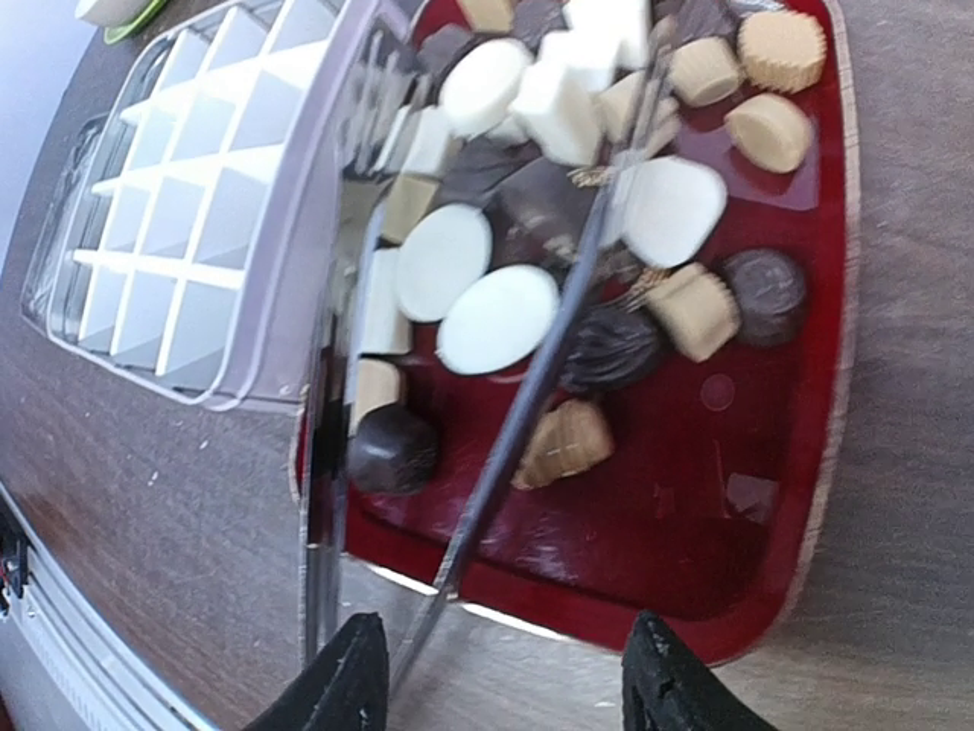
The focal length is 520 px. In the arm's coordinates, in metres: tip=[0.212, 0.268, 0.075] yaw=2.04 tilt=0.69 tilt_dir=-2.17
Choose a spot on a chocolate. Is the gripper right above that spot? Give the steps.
Chocolate: at (766, 280)
Spot straight below the gripper: (578, 570)
Error right in the image ≈ 0.061 m
Error up in the image ≈ 0.080 m
Image right, in the arm's axes = (cos(yaw), sin(yaw)) = (cos(2.04), sin(2.04)) = (-0.452, 0.892)
Image up, in the arm's axes = (-sin(yaw), cos(yaw)) = (-0.892, -0.452)
Move = error right · image right + error up · image up = 0.061 · (-0.452, 0.892) + 0.080 · (-0.892, -0.452) = (-0.099, 0.018) m
Target = tip + move = (0.212, 0.268) + (-0.099, 0.018) = (0.113, 0.286) m
Distance to move = √((-0.099)² + 0.018²) = 0.101 m
Lined up (within 0.02 m)? 0.101 ≥ 0.02, so no
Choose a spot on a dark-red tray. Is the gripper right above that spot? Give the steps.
Dark-red tray: at (691, 529)
Spot straight below the gripper: (578, 570)
Error right in the image ≈ 0.035 m
Error up in the image ≈ 0.013 m
Image right, in the arm's axes = (cos(yaw), sin(yaw)) = (cos(2.04), sin(2.04)) = (-0.452, 0.892)
Image up, in the arm's axes = (-sin(yaw), cos(yaw)) = (-0.892, -0.452)
Move = error right · image right + error up · image up = 0.035 · (-0.452, 0.892) + 0.013 · (-0.892, -0.452) = (-0.027, 0.025) m
Target = tip + move = (0.212, 0.268) + (-0.027, 0.025) = (0.185, 0.293) m
Distance to move = √((-0.027)² + 0.025²) = 0.037 m
Lined up (within 0.02 m)? 0.037 ≥ 0.02, so no
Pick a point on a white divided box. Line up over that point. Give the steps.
White divided box: at (190, 189)
Spot straight below the gripper: (578, 570)
Error right in the image ≈ -0.154 m
Error up in the image ≈ 0.151 m
Image right, in the arm's axes = (cos(yaw), sin(yaw)) = (cos(2.04), sin(2.04)) = (-0.452, 0.892)
Image up, in the arm's axes = (-sin(yaw), cos(yaw)) = (-0.892, -0.452)
Move = error right · image right + error up · image up = -0.154 · (-0.452, 0.892) + 0.151 · (-0.892, -0.452) = (-0.065, -0.206) m
Target = tip + move = (0.212, 0.268) + (-0.065, -0.206) = (0.147, 0.062) m
Distance to move = √((-0.065)² + (-0.206)²) = 0.216 m
Lined up already (within 0.02 m)? 0.216 ≥ 0.02, so no
